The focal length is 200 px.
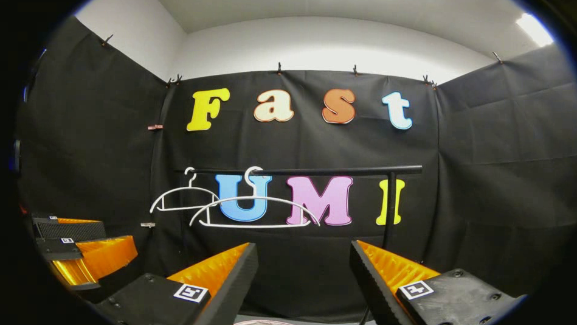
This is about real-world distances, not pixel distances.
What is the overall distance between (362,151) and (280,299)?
1.131m

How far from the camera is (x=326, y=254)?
37.34 inches

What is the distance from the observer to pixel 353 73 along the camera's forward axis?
113.8 cm

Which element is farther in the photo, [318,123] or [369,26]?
[369,26]

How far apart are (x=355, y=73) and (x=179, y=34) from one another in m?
2.225

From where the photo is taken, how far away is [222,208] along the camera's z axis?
1028 millimetres

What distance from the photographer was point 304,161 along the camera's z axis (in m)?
1.057

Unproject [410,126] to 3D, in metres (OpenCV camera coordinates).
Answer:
(0.757, -0.249, 1.019)

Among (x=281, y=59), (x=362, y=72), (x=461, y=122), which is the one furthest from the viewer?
(x=281, y=59)

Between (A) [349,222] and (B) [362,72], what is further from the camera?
(B) [362,72]

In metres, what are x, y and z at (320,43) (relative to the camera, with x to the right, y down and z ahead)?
(0.299, -1.338, 1.577)

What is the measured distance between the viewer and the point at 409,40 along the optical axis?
1489 mm

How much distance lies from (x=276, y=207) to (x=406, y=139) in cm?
88.9

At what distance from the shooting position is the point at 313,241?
3.178ft

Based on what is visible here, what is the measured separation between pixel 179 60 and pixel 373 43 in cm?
213.2

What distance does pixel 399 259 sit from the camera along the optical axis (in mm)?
98

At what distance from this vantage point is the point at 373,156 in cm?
103.1

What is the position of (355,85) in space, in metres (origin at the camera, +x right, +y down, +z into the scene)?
(0.428, -0.567, 1.118)

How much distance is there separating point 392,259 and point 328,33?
224.5 cm

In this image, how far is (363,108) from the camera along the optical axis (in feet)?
3.548

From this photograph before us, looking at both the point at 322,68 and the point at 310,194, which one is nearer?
the point at 310,194

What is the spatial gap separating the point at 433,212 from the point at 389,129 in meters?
0.654

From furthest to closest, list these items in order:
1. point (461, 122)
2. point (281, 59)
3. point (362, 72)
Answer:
point (281, 59)
point (362, 72)
point (461, 122)
